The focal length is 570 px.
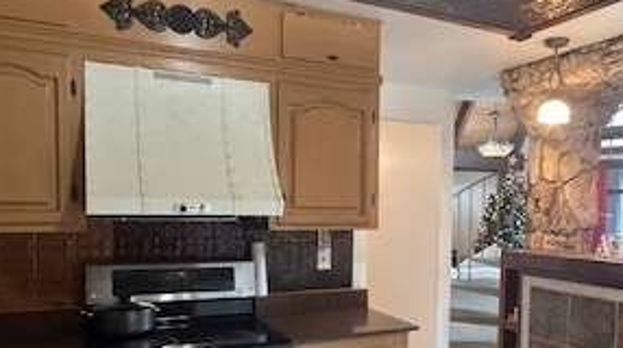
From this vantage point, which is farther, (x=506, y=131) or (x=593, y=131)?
(x=506, y=131)

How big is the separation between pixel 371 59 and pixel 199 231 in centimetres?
127

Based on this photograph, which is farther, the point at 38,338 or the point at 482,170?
the point at 482,170

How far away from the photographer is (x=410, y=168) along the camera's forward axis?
484cm

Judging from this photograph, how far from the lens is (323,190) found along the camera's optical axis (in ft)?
9.65

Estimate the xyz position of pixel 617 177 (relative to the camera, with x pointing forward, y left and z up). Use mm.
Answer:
(7647, -4372, -48)

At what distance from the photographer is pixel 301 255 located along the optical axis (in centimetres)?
322

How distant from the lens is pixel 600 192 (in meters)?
3.88

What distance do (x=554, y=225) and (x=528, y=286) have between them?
2.22 ft

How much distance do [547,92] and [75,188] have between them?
2.93m

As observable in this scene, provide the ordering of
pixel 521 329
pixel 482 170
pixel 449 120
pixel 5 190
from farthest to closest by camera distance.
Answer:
pixel 482 170 → pixel 449 120 → pixel 521 329 → pixel 5 190

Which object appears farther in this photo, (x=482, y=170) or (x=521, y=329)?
(x=482, y=170)

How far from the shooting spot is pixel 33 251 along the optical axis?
272 cm

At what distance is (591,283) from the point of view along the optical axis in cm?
298

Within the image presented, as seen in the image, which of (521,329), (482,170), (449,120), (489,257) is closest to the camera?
(521,329)

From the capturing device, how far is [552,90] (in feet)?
12.2

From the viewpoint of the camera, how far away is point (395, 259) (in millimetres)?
4920

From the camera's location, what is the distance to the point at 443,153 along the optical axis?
465 cm

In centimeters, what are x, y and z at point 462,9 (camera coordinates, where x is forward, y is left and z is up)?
(280, -76, 79)

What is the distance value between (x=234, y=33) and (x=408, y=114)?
2131 millimetres

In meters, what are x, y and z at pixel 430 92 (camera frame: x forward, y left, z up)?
(4.67, -1.00, 0.65)

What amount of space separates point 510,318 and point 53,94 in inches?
120

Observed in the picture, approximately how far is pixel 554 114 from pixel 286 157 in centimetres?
165
